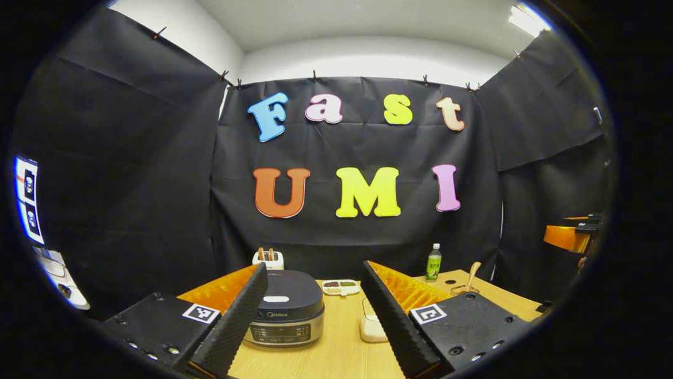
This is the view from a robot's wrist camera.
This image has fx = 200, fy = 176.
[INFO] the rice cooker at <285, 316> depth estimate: 0.292 m.
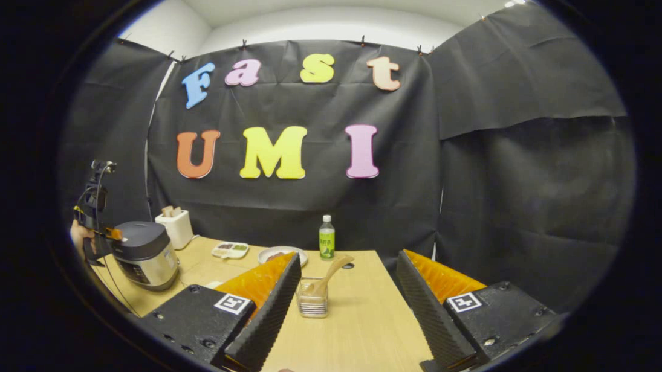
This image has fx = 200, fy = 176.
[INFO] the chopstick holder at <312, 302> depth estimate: 0.376 m.
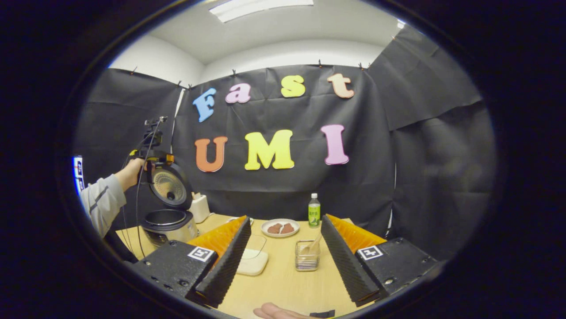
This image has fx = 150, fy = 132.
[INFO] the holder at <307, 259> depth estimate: 0.318 m.
